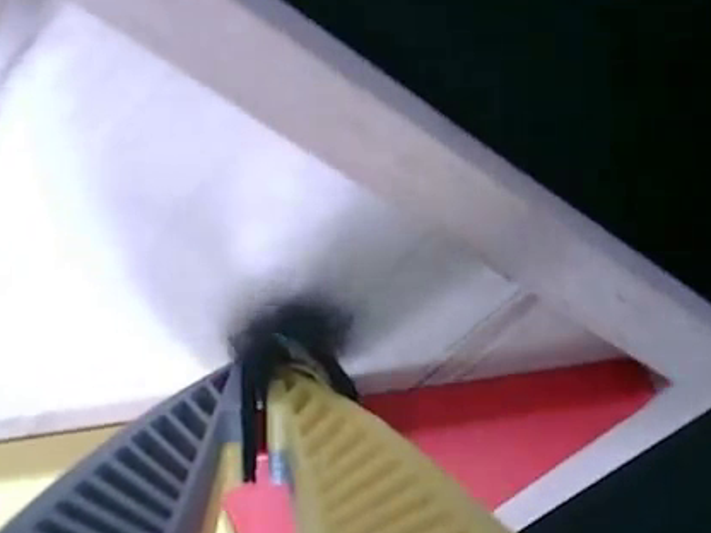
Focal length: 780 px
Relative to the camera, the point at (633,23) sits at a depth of 8.0 centimeters.
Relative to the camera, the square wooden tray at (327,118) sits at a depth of 7.8 centimeters.
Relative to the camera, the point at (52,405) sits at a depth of 11.6 centimeters.
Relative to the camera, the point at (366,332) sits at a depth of 11.1 centimeters.
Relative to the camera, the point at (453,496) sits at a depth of 9.0 centimeters.
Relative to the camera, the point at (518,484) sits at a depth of 12.7 centimeters.
